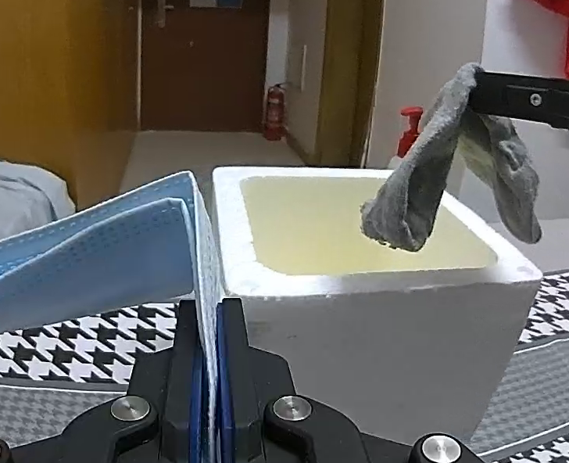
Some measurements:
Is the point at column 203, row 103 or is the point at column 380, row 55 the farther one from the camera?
point at column 203, row 103
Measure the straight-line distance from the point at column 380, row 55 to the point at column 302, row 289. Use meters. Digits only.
2.14
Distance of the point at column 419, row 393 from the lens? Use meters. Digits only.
0.26
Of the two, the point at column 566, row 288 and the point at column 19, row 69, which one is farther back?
point at column 19, row 69
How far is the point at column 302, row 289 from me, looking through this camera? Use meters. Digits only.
0.22
